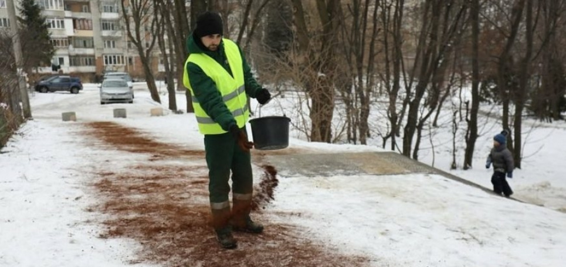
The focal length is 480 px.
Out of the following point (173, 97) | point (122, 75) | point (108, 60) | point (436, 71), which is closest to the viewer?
point (436, 71)

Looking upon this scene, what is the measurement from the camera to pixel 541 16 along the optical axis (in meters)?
21.2

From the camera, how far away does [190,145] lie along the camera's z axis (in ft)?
31.5

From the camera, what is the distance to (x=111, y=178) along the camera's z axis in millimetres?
6430

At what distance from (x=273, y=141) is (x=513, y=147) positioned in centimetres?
1546

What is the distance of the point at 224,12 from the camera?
22.5m

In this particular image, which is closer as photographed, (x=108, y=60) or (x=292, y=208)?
(x=292, y=208)

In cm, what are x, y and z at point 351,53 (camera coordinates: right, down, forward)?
(252, -296, 1769)

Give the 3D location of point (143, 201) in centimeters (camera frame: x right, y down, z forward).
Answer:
(-154, 75, 528)

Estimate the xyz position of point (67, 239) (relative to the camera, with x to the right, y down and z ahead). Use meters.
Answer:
(-1.80, 0.89, 4.01)

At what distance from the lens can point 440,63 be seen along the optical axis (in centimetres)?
1814

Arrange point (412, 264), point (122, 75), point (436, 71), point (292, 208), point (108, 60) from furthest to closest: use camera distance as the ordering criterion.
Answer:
point (108, 60), point (122, 75), point (436, 71), point (292, 208), point (412, 264)

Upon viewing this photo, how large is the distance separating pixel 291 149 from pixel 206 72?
5476 mm

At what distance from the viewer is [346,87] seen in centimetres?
1380

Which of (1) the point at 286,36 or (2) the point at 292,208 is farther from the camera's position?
(1) the point at 286,36

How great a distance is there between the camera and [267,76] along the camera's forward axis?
14648 mm

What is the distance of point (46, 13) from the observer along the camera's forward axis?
57750mm

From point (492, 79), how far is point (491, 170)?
39.3 ft

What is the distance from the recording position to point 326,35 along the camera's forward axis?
14.2m

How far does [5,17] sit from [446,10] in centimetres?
4822

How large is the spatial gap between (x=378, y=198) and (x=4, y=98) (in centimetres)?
936

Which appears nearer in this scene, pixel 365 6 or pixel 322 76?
pixel 322 76

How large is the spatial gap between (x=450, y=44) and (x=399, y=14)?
2127 millimetres
